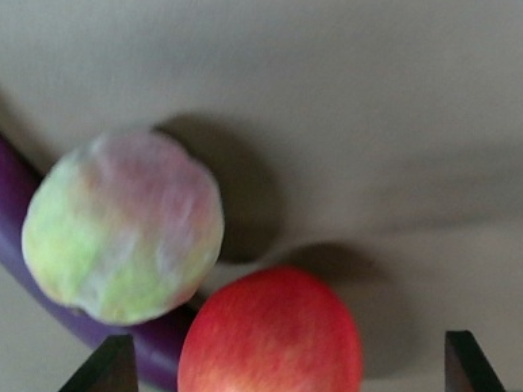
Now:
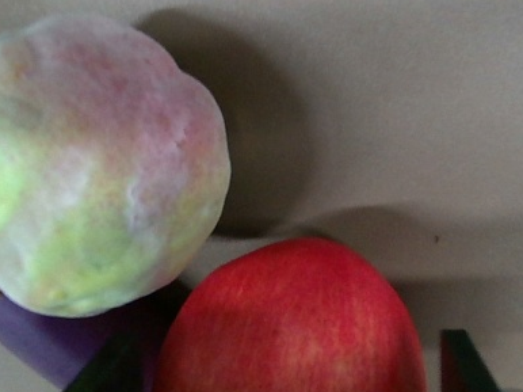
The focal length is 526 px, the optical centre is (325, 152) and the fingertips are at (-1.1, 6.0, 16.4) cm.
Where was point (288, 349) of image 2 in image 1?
[257, 342]
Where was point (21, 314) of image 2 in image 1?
[97, 324]
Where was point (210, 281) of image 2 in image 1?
[214, 300]
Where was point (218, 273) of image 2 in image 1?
[218, 293]
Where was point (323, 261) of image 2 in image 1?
[282, 286]
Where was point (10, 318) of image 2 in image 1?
[86, 325]
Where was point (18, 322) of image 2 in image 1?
[91, 328]
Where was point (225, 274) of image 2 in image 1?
[221, 295]
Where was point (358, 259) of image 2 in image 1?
[312, 284]
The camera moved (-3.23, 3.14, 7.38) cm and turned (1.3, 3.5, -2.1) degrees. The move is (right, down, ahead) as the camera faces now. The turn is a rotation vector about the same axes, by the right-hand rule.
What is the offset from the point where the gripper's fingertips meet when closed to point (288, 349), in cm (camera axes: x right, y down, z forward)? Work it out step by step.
Same point in image 1: (257, 342)
Lens distortion: small
Without the rotation = (257, 342) rotated by (-1.3, -3.5, 2.1) degrees = (216, 354)
Shift in x = 216 − 288 = -72 px
Pixels from centre = 216 − 325 = -109 px
Depth = (focal length × move right − pixels from centre × move ahead) ÷ shift = (526 × (-3.23) − (-109) × 7.38) ÷ (-72) = (-1698.98 − (-804.42)) ÷ (-72) = -894.56 ÷ (-72) = 12.4 cm
Right of the camera = (x − centre x) × depth ÷ focal length = (288 − 325) × 12.4 ÷ 526 = -0.9 cm
Down from the camera = (y − centre y) × depth ÷ focal length = (349 − 152) × 12.4 ÷ 526 = 4.6 cm
Offset = (right, down, depth) − fingertips = (-0.9, 4.6, 12.4) − (-1.1, 6.0, 16.4) = (0.2, -1.4, -4.0) cm
Is that point where the fingertips would close? maybe
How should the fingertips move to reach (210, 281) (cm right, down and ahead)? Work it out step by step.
Same point in image 1: (214, 300)
Lens distortion: small
Without the rotation = (214, 300) rotated by (-1.3, -3.5, 2.1) degrees = (173, 310)
Shift in x = 173 − 210 = -37 px
Pixels from centre = 173 − 325 = -152 px
Depth = (focal length × move right − pixels from centre × move ahead) ÷ shift = (526 × (-3.23) − (-152) × 7.38) ÷ (-37) = (-1698.98 − (-1121.76)) ÷ (-37) = -577.22 ÷ (-37) = 15.6 cm
Right of the camera = (x − centre x) × depth ÷ focal length = (210 − 325) × 15.6 ÷ 526 = -3.4 cm
Down from the camera = (y − centre y) × depth ÷ focal length = (281 − 152) × 15.6 ÷ 526 = 3.8 cm
Offset = (right, down, depth) − fingertips = (-3.4, 3.8, 15.6) − (-1.1, 6.0, 16.4) = (-2.3, -2.2, -0.8) cm
Is that point where the fingertips would close? no
